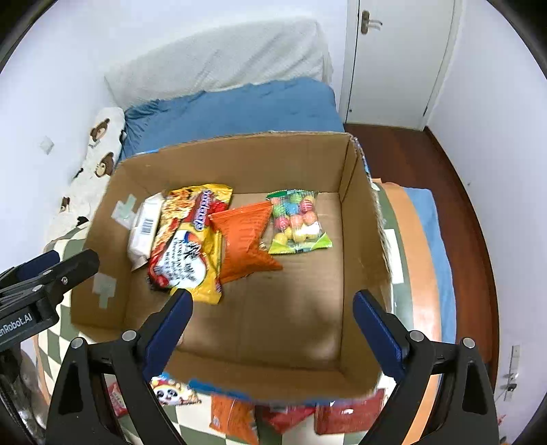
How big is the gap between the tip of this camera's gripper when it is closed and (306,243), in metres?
0.12

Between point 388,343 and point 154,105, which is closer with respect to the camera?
point 388,343

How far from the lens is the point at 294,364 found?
0.20 metres

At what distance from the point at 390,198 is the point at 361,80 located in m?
1.44

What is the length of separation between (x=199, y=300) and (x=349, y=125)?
1752mm

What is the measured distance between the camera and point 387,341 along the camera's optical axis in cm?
6.8

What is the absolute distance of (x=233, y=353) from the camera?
0.22 meters

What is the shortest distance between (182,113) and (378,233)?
4.130ft

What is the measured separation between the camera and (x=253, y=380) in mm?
147

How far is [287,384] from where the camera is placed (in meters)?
0.14

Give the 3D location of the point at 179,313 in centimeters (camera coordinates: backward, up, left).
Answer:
(-9.0, -3.9, 4.4)

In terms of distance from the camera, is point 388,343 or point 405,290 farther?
point 405,290

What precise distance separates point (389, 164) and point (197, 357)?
5.225 ft

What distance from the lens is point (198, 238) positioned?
0.805 ft

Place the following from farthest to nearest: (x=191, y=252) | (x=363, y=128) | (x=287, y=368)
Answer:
(x=363, y=128), (x=191, y=252), (x=287, y=368)

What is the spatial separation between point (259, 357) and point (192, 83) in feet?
4.87

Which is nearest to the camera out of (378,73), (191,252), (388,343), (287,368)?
(388,343)

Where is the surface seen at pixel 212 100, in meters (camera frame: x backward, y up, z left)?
(-1.033, 0.770, 0.341)

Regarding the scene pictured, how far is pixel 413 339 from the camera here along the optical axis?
62mm

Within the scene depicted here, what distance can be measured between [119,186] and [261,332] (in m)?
0.28

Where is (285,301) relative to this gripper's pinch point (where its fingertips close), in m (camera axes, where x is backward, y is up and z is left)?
(-0.106, -0.043, -0.017)

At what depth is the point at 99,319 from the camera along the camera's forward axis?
0.20 meters

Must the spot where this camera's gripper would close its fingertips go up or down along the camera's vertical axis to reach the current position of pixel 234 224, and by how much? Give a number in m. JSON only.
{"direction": "up", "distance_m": 0.046}

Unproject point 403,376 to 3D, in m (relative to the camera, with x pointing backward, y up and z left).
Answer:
(-0.049, -0.049, -0.046)

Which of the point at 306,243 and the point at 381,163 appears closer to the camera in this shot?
the point at 306,243

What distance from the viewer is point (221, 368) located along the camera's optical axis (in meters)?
0.18

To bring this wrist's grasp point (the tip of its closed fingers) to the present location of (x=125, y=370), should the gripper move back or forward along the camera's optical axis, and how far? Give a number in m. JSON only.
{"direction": "back", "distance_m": 0.083}
